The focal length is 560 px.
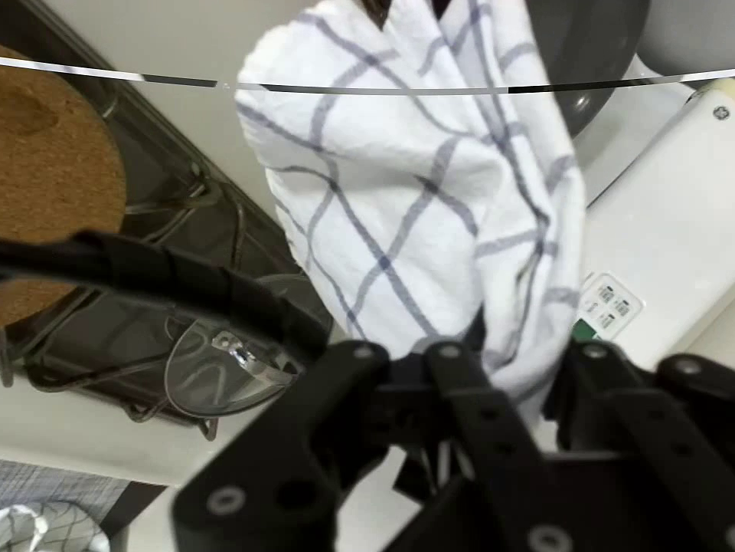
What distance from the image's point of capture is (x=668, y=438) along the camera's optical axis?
91 millimetres

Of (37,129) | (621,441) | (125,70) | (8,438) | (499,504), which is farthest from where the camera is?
(8,438)

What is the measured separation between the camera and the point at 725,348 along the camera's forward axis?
0.553 metres

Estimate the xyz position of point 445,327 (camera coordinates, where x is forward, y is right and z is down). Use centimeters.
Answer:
(15.7, 2.2, 1.5)

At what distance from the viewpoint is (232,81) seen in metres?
0.409

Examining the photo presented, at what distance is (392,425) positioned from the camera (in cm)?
11.9

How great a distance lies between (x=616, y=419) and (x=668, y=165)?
51.6 cm

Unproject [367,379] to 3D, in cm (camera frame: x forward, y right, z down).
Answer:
(12.2, 0.0, 2.2)

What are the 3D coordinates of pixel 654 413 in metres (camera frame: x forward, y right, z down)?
(0.097, 0.052, 0.025)

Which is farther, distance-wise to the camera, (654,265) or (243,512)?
(654,265)

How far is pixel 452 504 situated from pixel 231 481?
35mm

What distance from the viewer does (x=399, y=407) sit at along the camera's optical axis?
4.61 inches

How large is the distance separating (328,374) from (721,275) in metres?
0.503

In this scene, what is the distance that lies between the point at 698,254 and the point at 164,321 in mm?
486

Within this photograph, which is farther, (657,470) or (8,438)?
(8,438)

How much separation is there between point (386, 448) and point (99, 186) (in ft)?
0.976

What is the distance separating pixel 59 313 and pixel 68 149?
15.4 centimetres

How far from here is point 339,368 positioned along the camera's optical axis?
122mm

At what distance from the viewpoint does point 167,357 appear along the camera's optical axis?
0.520m

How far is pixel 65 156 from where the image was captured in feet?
1.087

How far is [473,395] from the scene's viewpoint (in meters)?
0.104

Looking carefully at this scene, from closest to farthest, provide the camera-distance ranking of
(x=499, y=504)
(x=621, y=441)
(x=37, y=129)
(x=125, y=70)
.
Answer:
(x=499, y=504) → (x=621, y=441) → (x=37, y=129) → (x=125, y=70)

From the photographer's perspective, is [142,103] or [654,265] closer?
[142,103]
